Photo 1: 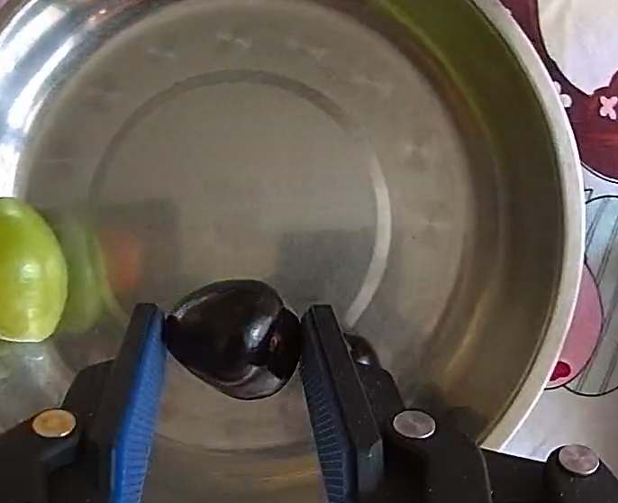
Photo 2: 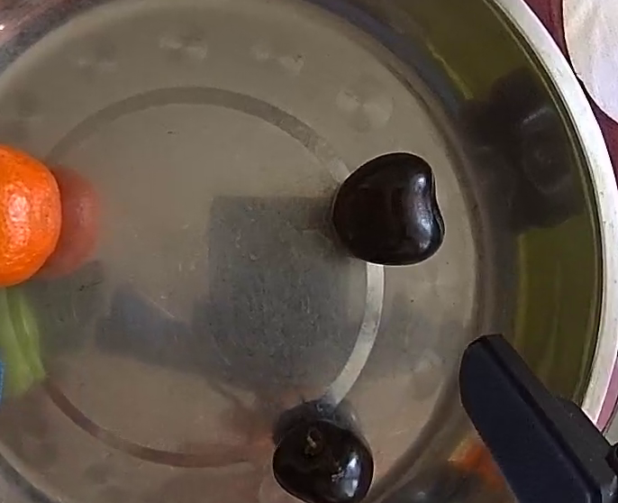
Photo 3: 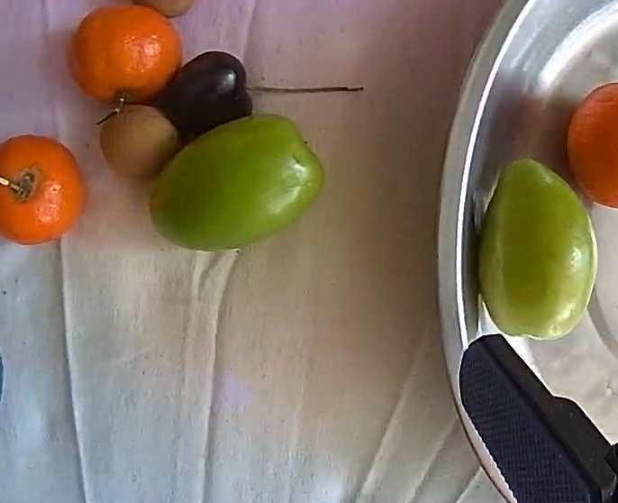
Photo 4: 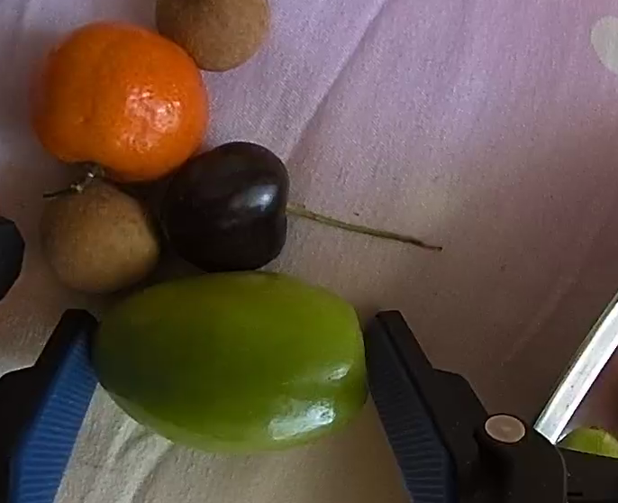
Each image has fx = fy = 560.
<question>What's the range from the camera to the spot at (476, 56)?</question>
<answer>Around 12.8 cm.</answer>
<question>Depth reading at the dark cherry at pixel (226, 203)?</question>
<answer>Around 10.6 cm.</answer>
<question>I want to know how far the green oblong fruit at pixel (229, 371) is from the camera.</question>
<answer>Around 9.2 cm.</answer>
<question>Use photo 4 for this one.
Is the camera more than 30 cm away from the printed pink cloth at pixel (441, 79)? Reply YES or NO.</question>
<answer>NO.</answer>
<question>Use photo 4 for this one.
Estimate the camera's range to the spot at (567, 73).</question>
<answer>Around 13.0 cm.</answer>
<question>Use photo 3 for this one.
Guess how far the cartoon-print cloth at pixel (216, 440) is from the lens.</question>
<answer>Around 18.4 cm.</answer>
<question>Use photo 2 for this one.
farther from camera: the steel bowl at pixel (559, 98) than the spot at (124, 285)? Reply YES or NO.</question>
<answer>NO.</answer>
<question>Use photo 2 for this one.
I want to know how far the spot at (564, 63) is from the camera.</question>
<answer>Around 12.8 cm.</answer>
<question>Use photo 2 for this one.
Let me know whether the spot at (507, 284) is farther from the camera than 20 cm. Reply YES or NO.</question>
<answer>NO.</answer>
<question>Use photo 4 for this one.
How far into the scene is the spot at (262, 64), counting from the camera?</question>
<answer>Around 12.4 cm.</answer>
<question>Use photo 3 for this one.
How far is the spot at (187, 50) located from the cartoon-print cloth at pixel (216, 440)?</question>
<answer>Around 13.6 cm.</answer>
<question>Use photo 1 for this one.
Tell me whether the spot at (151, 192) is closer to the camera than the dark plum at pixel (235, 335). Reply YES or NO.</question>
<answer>NO.</answer>
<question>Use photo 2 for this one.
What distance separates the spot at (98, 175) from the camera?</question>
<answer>Around 15.5 cm.</answer>
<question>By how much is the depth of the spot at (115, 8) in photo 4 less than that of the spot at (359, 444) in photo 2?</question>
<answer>2.6 cm.</answer>
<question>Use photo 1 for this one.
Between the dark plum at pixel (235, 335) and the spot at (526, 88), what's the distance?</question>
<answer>Around 12.4 cm.</answer>
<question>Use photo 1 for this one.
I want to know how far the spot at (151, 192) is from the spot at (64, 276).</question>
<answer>Around 4.6 cm.</answer>
